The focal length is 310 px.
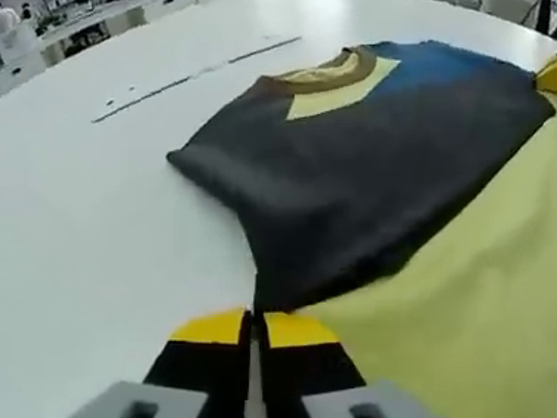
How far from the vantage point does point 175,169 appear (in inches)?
8.28

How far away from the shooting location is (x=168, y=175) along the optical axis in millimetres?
207

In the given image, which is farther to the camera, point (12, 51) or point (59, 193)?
point (12, 51)

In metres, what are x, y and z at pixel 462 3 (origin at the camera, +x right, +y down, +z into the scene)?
(1.776, -1.813, 2.053)

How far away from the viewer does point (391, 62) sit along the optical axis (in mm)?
283

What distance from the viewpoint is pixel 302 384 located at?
0.232 feet

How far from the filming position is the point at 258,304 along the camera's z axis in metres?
0.129

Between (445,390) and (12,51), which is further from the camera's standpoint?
(12,51)

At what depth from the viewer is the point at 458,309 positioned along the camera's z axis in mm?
114

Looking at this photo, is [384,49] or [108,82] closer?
[384,49]

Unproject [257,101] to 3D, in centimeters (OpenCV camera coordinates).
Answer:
(-1.8, -9.2, 25.7)

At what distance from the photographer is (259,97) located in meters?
0.263

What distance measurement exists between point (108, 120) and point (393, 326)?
32.3 centimetres

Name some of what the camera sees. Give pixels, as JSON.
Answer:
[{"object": "yellow template", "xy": [532, 306]}]

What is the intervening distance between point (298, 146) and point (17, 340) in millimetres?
218

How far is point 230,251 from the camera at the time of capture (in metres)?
0.157

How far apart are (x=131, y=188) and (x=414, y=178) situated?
0.184m

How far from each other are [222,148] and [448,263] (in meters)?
0.160
